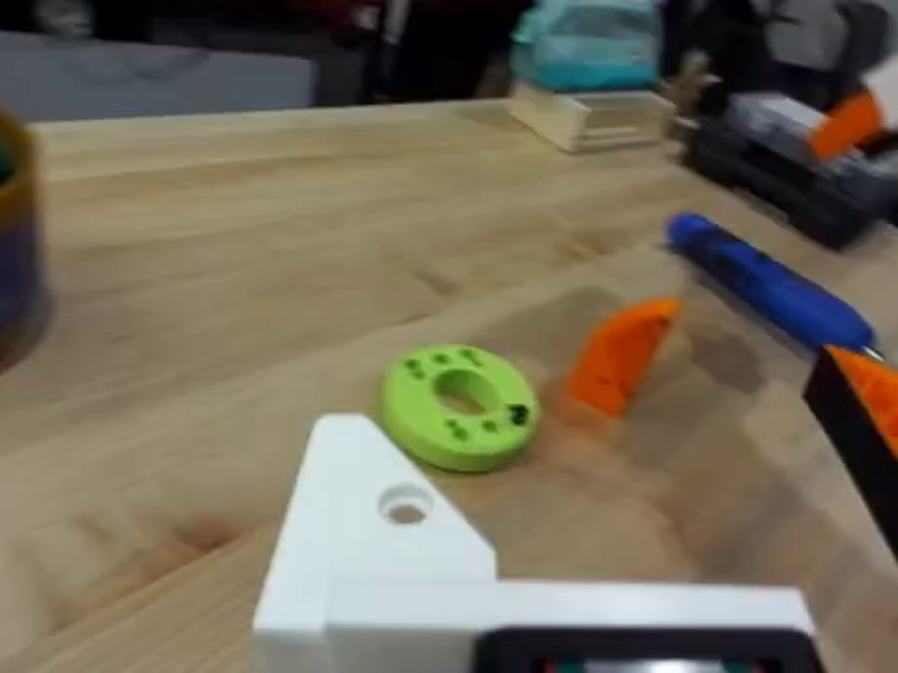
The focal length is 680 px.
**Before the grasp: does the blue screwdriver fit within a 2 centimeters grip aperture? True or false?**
false

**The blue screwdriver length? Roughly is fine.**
I'd guess 21 centimeters.

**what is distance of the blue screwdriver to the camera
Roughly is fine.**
The blue screwdriver sits about 56 centimeters away.

